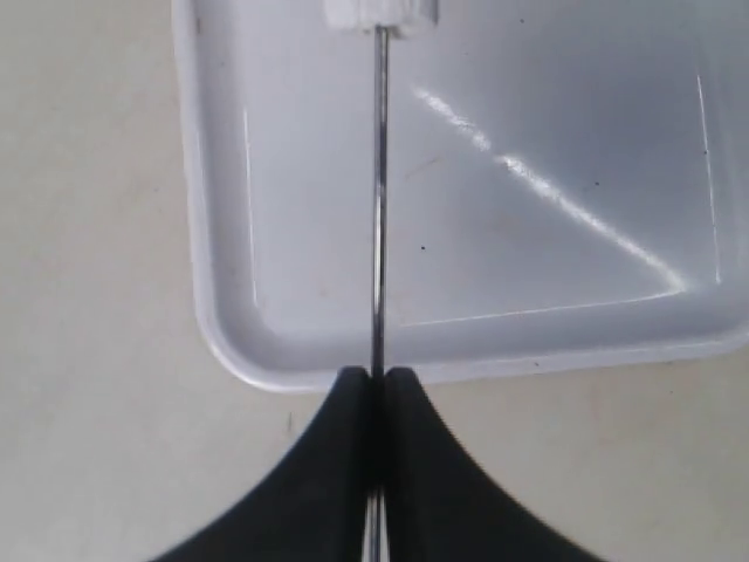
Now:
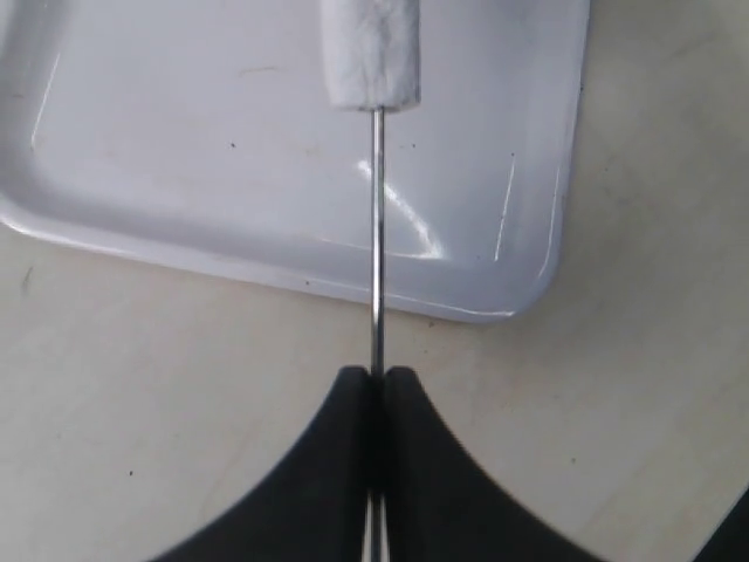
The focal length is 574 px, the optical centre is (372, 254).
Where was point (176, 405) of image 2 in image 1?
hidden
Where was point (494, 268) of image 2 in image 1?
[727, 286]
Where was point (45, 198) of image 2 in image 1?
[283, 353]
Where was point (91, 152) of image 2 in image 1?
[305, 296]
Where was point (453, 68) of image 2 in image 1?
[617, 84]
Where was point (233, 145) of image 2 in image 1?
[424, 246]
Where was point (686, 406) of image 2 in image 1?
out of view
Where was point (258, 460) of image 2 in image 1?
hidden
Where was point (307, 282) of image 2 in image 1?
[537, 363]
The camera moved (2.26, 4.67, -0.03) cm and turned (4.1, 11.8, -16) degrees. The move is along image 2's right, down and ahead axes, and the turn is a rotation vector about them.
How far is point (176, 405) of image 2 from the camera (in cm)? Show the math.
In image 1: hidden, so can't triangulate
Estimated depth ≈ 18.1 cm
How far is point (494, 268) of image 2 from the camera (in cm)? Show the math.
In image 1: (727, 286)
Lens distortion: small
Corrected for the turn = (727, 286) rotated by (-4.1, -11.8, 16) degrees = (559, 396)
Shift in y = 396 - 268 = 128 px
Pixels from centre = 396 - 254 = 142 px
Depth = (focal length × move down - pixels from centre × move ahead) / shift = (574 × 4.67 - 142 × (-0.03)) / 128 = (2680.58 - (-4.26)) / 128 = 2684.84 / 128 = 21.0 cm
